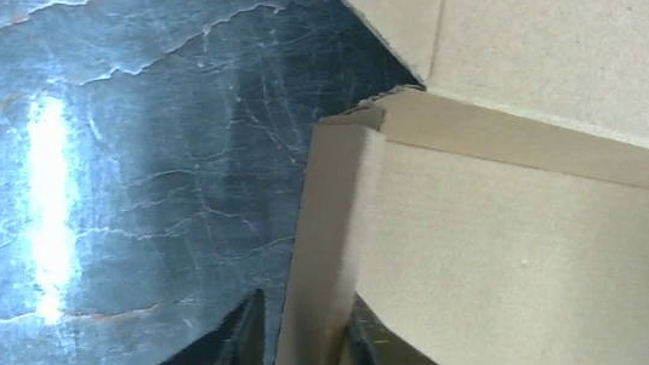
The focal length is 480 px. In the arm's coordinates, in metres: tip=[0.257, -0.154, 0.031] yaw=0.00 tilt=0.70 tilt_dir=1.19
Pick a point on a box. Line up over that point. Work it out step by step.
Box: at (499, 204)
Spot straight below the gripper: (300, 301)
Gap right in the picture: about 0.085 m
Gap up in the picture: about 0.024 m
Picture right, in the arm's axes = (cos(yaw), sin(yaw)) = (cos(0.00), sin(0.00)) = (1.000, 0.000)
Picture up, in the arm's axes = (-sin(yaw), cos(yaw)) = (0.000, 1.000)
Move = gap right * picture right + gap up * picture up = 0.085 * (1.000, 0.000) + 0.024 * (0.000, 1.000) = (0.085, 0.024) m
New position = tip + move = (0.257, -0.154) + (0.085, 0.024) = (0.342, -0.130) m
Distance to move = sqrt(0.085^2 + 0.024^2) = 0.088 m
Lined up before moving (within 0.02 m)? 0.088 >= 0.02, so no
